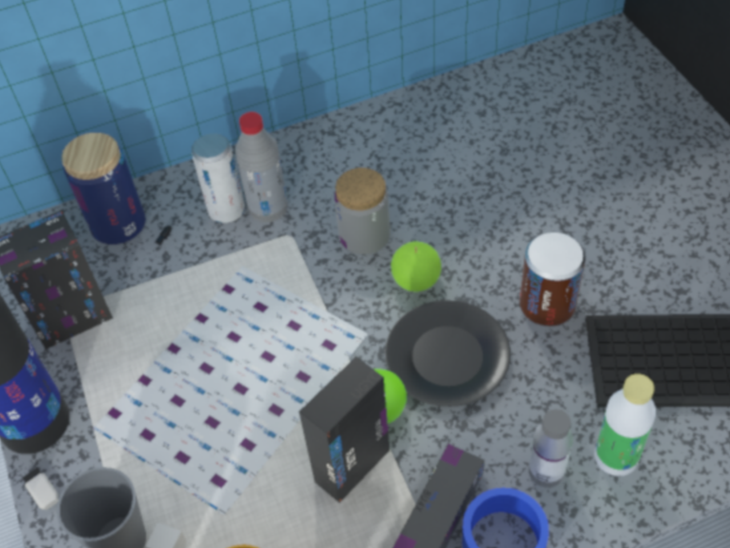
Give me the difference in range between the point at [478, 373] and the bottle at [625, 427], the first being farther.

18 centimetres.

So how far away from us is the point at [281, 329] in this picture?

130 centimetres.

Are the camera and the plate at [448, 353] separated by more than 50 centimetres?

Yes.

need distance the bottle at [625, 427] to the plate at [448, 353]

27 centimetres.

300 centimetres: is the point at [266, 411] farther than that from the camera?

No.

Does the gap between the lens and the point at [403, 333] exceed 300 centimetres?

No.

